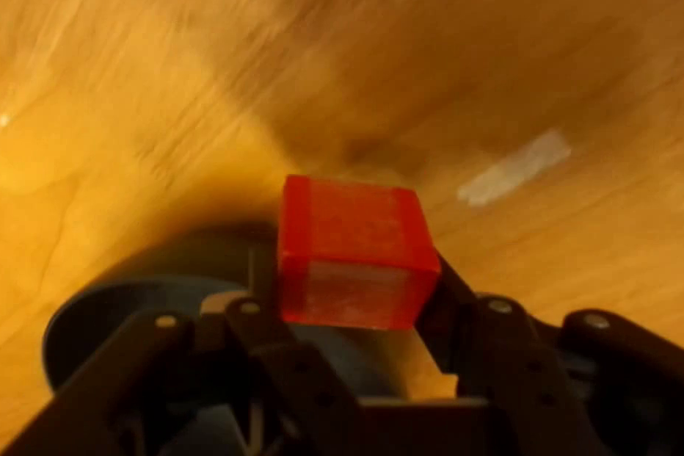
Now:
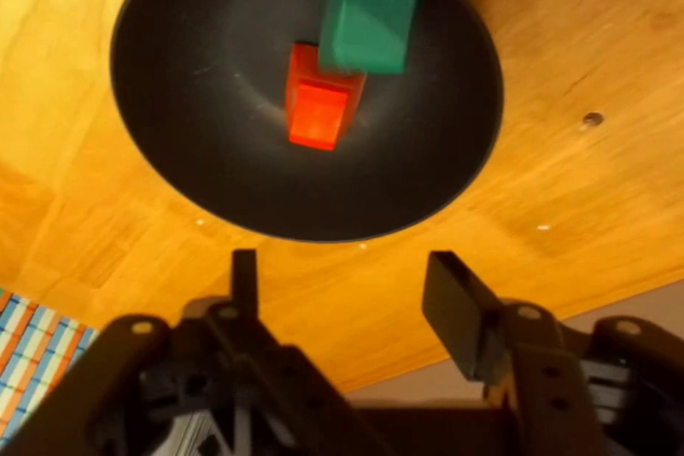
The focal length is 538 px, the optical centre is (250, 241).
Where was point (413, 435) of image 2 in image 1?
on the gripper
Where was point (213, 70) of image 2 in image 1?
hidden
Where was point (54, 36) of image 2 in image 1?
[0, 256]
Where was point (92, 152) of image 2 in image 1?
[13, 351]
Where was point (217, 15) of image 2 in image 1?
[162, 286]
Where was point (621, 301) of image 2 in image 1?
out of view
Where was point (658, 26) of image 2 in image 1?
hidden
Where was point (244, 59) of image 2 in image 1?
hidden
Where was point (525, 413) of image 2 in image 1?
on the gripper
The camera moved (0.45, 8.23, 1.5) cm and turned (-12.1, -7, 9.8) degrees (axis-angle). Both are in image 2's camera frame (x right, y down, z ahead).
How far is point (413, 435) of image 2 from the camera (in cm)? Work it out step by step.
In image 1: it moves with the camera, so can't triangulate
Estimated depth ≈ 8.8 cm
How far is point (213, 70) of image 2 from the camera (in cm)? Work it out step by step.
In image 1: hidden, so can't triangulate
Estimated depth ≈ 29.4 cm
